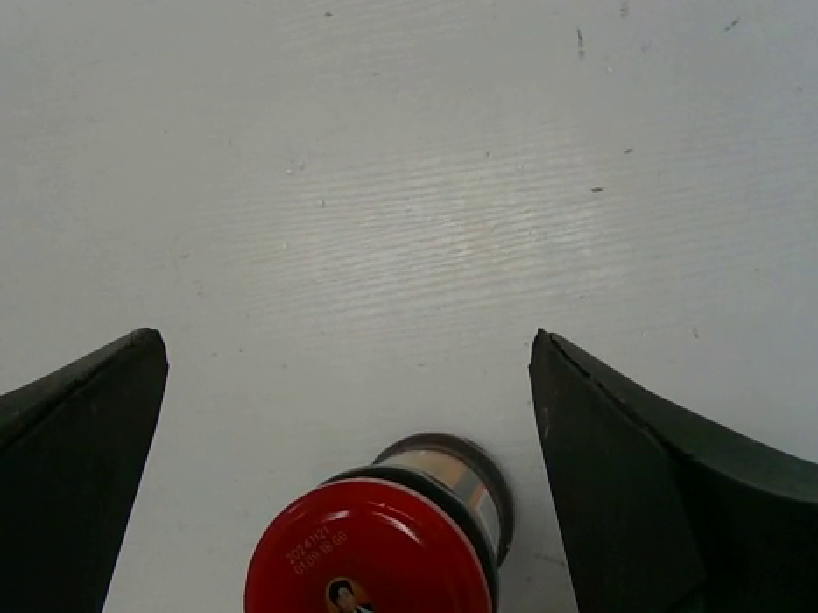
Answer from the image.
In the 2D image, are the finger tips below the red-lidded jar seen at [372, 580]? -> nope
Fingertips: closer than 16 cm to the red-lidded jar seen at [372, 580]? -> yep
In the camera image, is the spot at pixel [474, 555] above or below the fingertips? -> below
